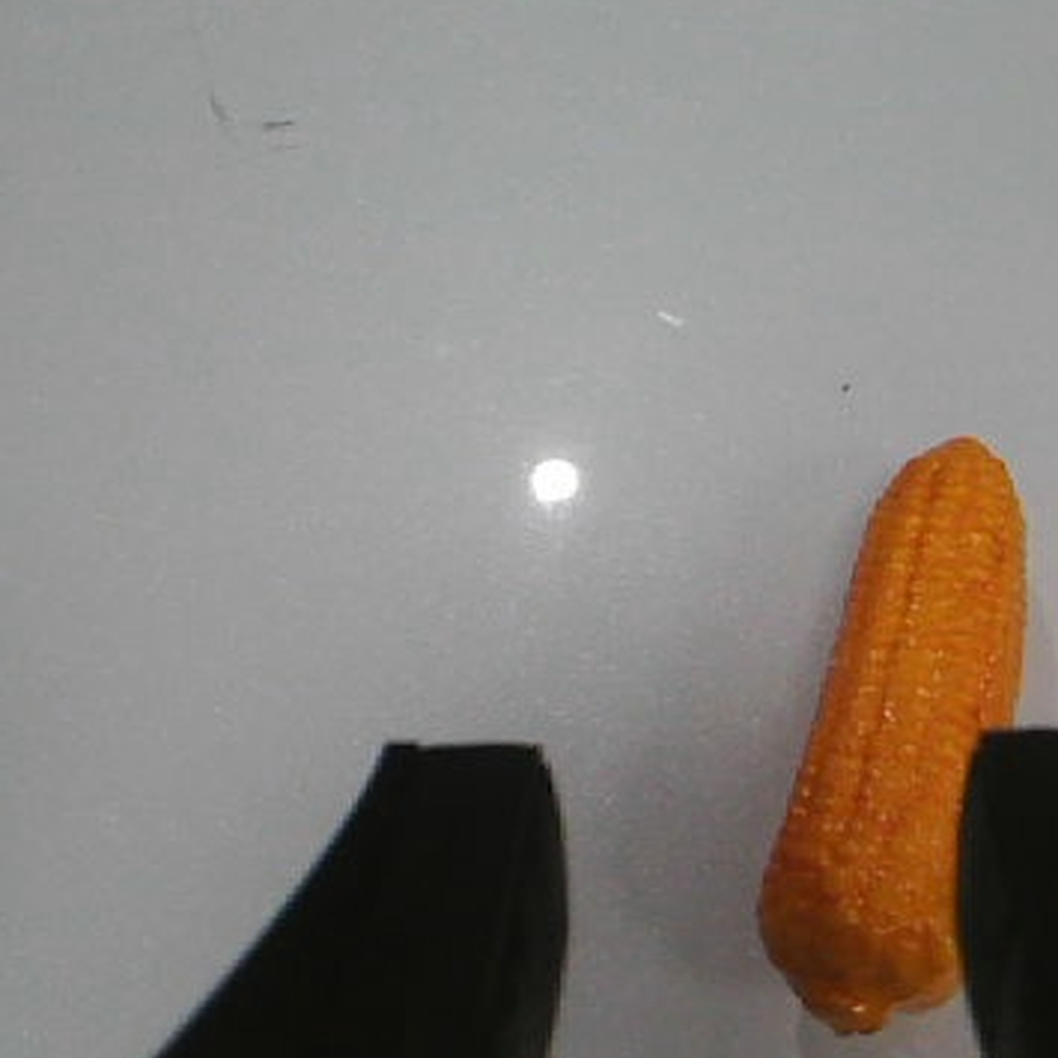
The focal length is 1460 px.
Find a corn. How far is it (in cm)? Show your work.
Location: (928, 660)
Opposite edges: (840, 1032), (961, 439)
Size in pixels = √((961 − 840)² + (1032 − 439)²) = 605 px
Actual size ≈ 13.5 cm
Distance from the camera = focal length × actual size ÷ size in pixels = 1460 × 13.5 ÷ 605 = 32.6 cm
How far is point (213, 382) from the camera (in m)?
0.404
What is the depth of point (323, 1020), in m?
0.081
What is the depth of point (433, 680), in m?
0.354
